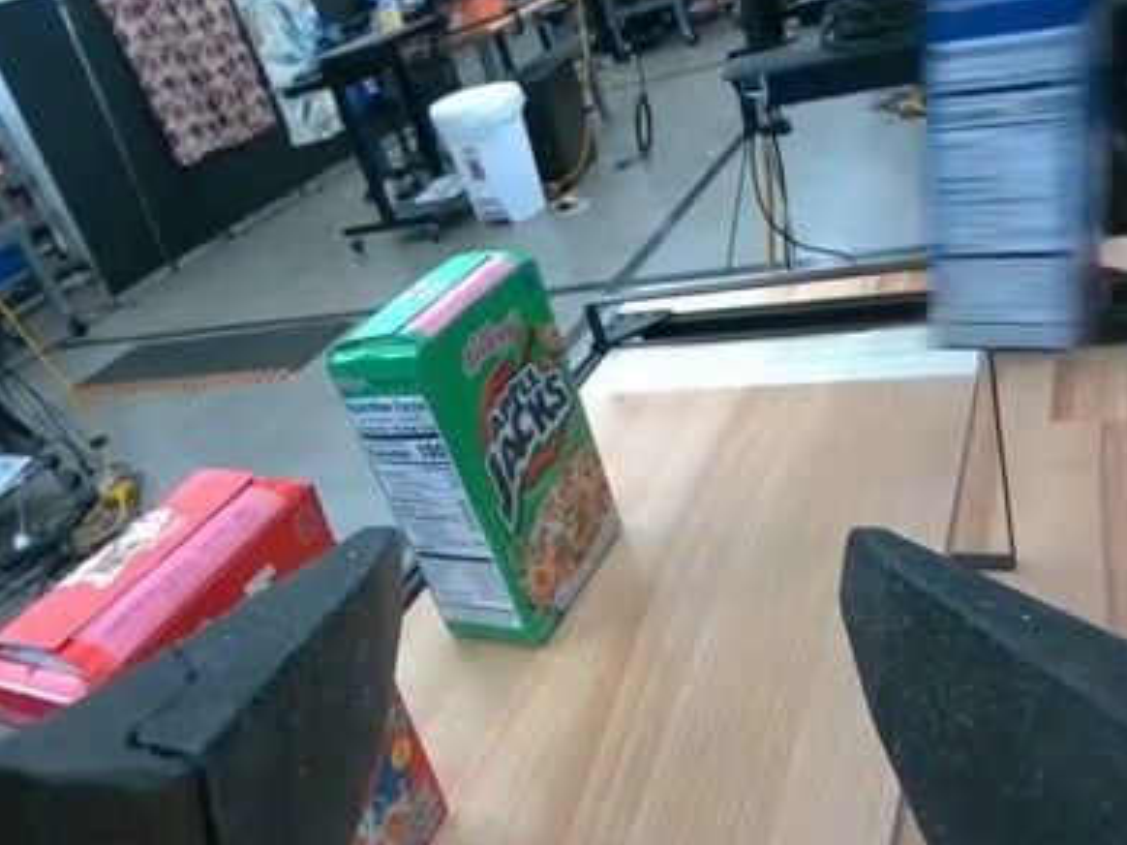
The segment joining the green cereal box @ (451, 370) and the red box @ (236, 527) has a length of 98 mm.
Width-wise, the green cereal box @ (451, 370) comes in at 80 mm.
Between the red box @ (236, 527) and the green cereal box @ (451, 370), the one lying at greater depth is the green cereal box.
